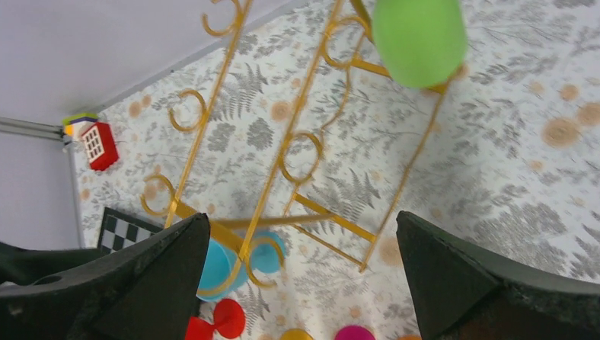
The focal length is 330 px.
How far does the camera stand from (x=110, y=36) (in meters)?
0.615

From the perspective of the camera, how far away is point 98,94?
799mm

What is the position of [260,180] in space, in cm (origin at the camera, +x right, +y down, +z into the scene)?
(-7.5, 2.0, 62.2)

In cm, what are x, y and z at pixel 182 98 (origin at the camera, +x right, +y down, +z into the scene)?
(-25.4, -15.4, 71.8)

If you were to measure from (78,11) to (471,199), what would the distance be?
0.687m

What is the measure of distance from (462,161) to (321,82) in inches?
10.52

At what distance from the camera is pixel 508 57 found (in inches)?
18.48

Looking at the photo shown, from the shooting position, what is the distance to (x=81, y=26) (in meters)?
0.574

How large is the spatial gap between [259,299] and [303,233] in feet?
0.505

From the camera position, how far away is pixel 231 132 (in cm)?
65.8

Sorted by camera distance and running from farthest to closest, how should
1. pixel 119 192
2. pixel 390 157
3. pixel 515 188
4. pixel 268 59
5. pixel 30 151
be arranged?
pixel 30 151, pixel 119 192, pixel 268 59, pixel 390 157, pixel 515 188

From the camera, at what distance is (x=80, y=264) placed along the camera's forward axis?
1.024 ft

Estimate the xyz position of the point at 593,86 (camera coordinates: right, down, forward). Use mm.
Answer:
(385, -109, 425)

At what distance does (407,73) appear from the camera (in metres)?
0.317

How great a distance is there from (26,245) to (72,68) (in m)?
0.453

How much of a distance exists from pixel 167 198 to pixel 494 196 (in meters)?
0.619

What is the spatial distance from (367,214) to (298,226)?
126mm

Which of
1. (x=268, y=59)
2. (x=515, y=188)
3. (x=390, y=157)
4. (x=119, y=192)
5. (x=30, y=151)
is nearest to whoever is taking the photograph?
(x=515, y=188)

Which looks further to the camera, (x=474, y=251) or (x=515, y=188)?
(x=515, y=188)

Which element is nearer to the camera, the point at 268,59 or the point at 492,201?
the point at 492,201

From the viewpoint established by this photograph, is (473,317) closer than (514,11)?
Yes

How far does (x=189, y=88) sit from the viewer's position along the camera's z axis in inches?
28.04

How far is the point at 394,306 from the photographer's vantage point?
19.81 inches
